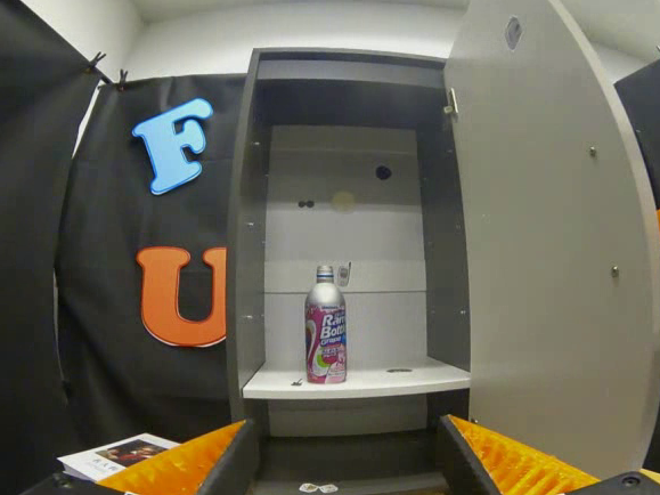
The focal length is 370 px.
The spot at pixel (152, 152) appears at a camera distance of 39.9 inches.
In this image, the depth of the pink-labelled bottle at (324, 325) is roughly 19.7 inches.
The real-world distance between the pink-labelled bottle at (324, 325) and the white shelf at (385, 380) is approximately 5.2 inches.
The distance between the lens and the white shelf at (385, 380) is 19.6 inches.
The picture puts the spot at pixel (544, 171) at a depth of 12.7 inches.
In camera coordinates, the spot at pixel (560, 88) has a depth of 10.9 inches.
